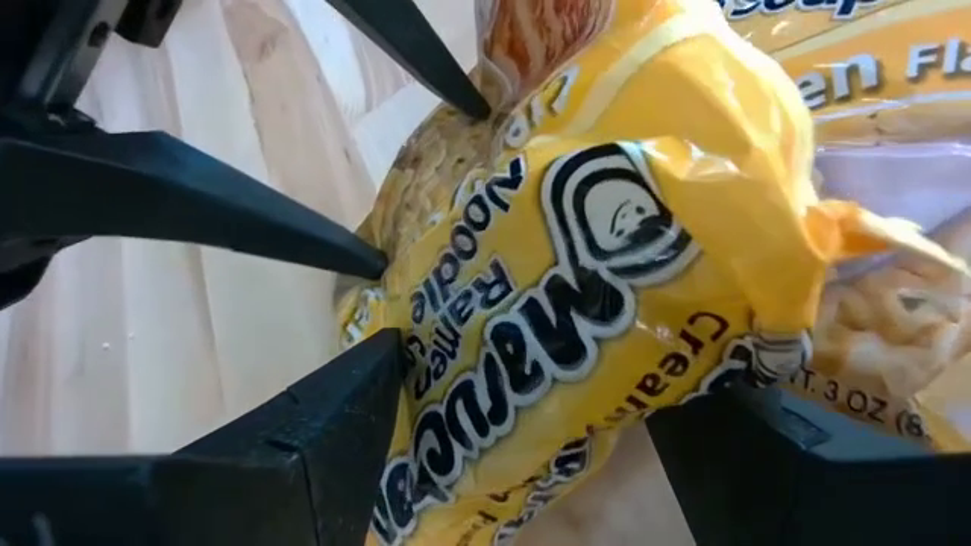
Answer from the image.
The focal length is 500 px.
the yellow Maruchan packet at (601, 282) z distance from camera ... 7 cm.
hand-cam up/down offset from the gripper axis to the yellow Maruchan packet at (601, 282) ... Up 3 cm.
